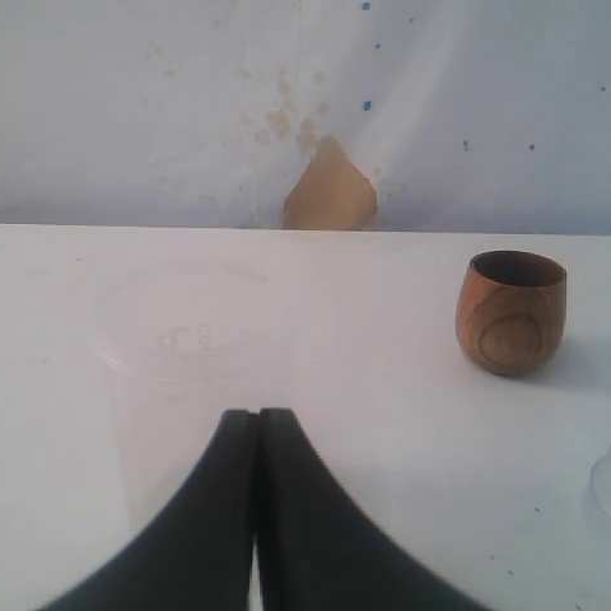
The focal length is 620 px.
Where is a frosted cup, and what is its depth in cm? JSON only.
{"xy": [196, 337], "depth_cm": 27.9}
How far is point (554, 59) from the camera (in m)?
0.692
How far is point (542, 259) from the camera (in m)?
0.479
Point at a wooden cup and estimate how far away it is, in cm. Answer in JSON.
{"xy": [511, 312], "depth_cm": 43.9}
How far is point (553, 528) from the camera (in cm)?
34.4
